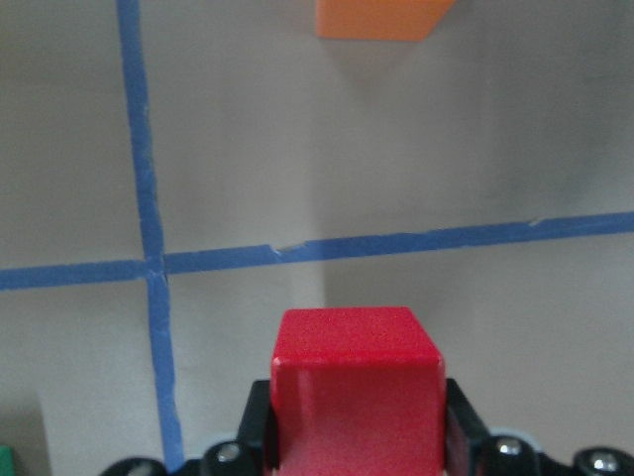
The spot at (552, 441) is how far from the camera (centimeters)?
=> About 23.4 centimeters.
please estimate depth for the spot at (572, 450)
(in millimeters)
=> 235 millimeters.
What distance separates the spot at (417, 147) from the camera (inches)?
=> About 8.5 inches from the camera.
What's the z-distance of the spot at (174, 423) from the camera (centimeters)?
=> About 22.6 centimeters from the camera.
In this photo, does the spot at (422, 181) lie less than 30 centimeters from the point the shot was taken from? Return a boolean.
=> True
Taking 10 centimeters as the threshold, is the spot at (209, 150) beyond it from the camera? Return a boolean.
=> True
